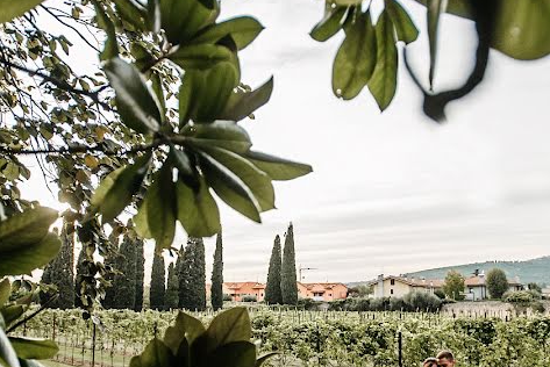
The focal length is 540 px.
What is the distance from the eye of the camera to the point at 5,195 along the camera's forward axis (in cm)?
209

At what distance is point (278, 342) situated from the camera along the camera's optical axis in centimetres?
1296

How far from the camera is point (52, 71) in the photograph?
220 cm

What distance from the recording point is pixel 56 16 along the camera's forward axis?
77.4 inches

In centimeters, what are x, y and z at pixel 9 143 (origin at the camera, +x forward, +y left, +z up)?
(218, 101, 15)

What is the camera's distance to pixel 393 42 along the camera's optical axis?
0.54 m

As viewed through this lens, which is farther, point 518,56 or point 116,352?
point 116,352

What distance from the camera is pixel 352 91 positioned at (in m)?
0.57

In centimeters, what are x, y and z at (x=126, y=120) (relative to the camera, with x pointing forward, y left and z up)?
(50, 13, 5)

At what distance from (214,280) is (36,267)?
3907cm

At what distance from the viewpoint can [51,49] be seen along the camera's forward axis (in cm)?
255

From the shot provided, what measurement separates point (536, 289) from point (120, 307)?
3656cm

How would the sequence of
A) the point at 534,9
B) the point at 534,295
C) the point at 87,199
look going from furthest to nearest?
the point at 534,295 → the point at 87,199 → the point at 534,9

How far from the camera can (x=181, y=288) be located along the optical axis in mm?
34144

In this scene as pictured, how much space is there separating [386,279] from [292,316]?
39683 millimetres

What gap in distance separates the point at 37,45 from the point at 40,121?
1.56 ft

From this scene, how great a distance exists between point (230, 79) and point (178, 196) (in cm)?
15

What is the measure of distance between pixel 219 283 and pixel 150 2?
3938cm

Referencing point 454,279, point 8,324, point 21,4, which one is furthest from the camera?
point 454,279

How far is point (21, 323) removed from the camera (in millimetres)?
743

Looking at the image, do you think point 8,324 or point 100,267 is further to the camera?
point 100,267

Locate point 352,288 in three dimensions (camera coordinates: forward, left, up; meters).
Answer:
(65.36, -9.62, -12.94)

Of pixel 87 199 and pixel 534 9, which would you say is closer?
pixel 534 9
